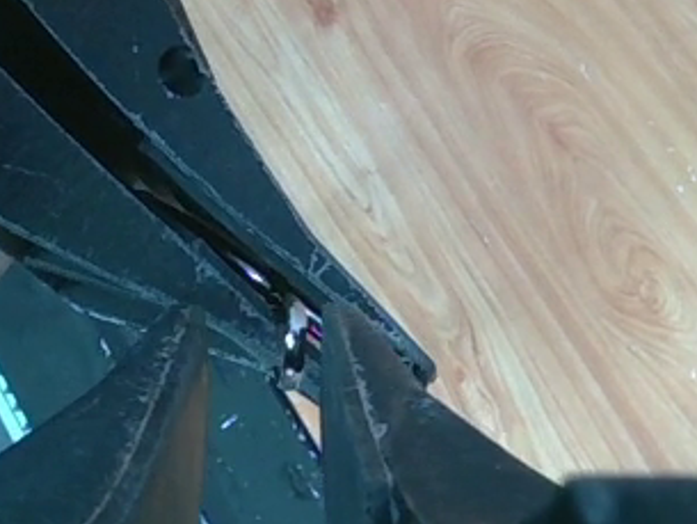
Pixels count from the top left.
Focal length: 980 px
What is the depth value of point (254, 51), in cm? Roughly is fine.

48

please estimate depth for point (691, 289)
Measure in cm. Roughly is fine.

45

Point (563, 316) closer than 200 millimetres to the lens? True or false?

False.

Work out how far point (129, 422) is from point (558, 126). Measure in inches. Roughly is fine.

15

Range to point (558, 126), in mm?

460

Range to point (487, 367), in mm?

460

